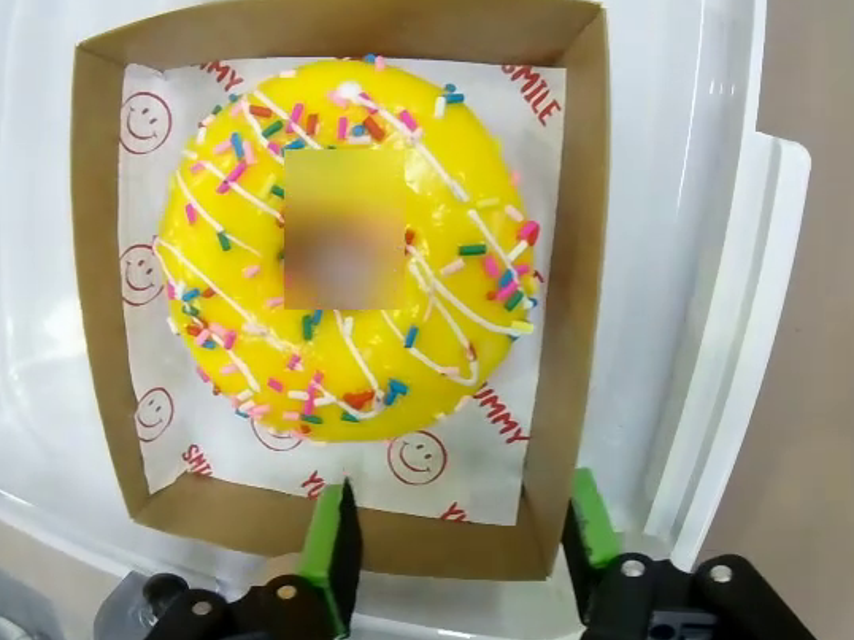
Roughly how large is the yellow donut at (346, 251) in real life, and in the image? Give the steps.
True size ≈ 8.9 cm
Edge pixels: (259, 85), (428, 423)
Size in the image = √((428 - 259)² + (423 - 85)²) = 378 px
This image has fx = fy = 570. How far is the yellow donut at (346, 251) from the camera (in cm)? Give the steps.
Depth = focal length · true size / size in the image = 570 · 8.9 / 378 = 13.4 cm
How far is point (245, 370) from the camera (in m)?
0.13
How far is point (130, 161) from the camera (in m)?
0.14
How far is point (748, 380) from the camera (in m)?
0.13
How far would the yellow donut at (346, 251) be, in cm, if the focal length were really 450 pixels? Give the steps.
Depth = focal length · true size / size in the image = 450 · 8.9 / 378 = 10.6 cm
